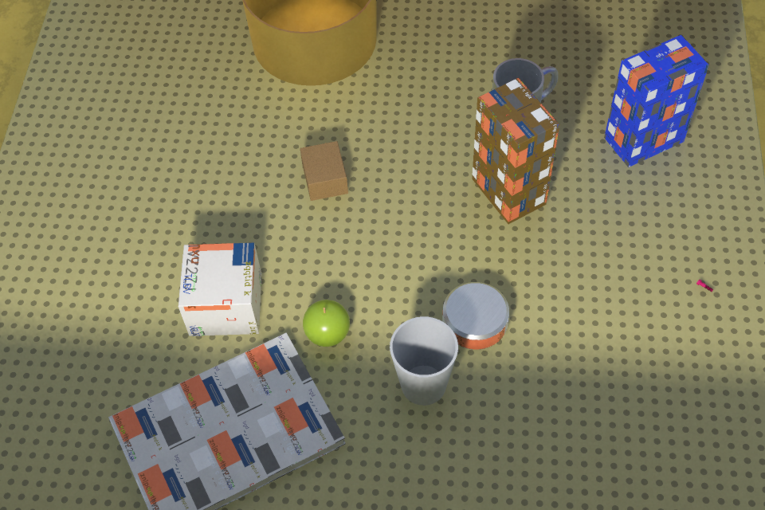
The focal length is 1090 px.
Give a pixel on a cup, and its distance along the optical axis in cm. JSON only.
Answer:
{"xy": [423, 357], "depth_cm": 137.7}

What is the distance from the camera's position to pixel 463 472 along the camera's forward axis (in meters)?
1.318

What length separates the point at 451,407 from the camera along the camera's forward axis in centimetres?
136.4

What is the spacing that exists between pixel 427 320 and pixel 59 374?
0.483 meters

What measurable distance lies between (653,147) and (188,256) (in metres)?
0.664

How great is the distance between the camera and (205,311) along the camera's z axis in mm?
1374

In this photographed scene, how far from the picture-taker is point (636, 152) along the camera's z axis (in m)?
1.530

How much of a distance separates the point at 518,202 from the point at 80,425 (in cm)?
63.7

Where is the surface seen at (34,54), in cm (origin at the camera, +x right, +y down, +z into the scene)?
(-54.2, -31.2, 170.4)

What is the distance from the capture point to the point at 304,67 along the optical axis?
1618 millimetres

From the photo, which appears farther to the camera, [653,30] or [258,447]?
[653,30]

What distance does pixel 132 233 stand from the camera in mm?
1519

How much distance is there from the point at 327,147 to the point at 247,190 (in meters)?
0.130

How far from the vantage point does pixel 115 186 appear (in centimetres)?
156.3

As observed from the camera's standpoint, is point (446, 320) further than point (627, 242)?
No

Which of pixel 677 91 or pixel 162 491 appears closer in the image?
pixel 162 491

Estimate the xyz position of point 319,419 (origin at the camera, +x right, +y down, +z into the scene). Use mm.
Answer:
(-77, 202, 1341)

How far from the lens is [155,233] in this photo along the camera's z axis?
1.518 metres

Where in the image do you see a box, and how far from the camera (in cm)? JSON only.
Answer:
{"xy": [654, 100], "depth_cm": 144.0}
